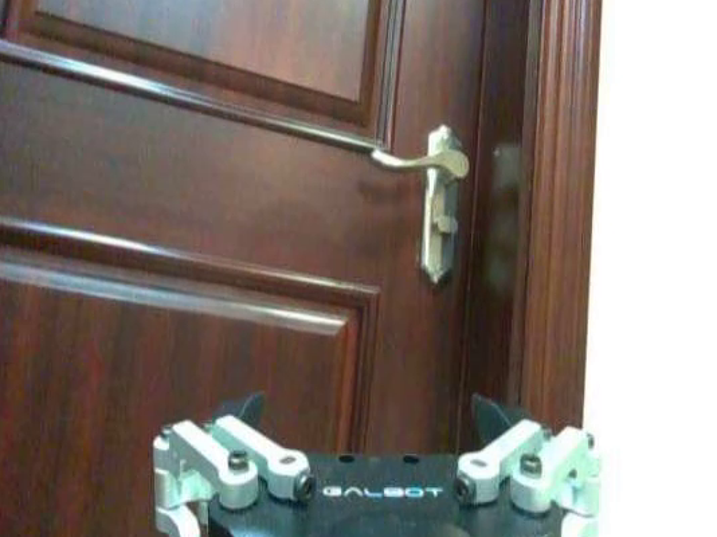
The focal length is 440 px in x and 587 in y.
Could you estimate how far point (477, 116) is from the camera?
56.7cm

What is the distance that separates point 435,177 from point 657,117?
267 millimetres

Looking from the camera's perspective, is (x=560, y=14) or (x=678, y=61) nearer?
(x=560, y=14)

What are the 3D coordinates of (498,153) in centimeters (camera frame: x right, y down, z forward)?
(16.6, -10.3, 51.8)

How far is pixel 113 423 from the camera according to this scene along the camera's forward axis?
1.448 ft

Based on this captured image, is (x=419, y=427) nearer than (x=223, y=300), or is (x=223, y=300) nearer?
(x=223, y=300)

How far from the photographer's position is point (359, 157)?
1.723 ft

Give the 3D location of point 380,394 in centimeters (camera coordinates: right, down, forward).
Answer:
(2.6, 11.1, 51.6)

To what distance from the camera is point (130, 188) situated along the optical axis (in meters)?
0.455

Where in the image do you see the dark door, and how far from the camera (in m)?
(180, 202), 0.468 m

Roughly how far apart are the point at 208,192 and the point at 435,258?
272mm

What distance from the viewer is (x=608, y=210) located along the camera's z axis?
496 millimetres

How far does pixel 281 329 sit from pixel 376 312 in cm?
11.3

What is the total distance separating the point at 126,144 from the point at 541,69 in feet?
1.487

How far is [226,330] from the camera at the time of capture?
47.5 cm

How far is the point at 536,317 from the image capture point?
0.447 meters

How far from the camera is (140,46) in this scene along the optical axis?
0.465m
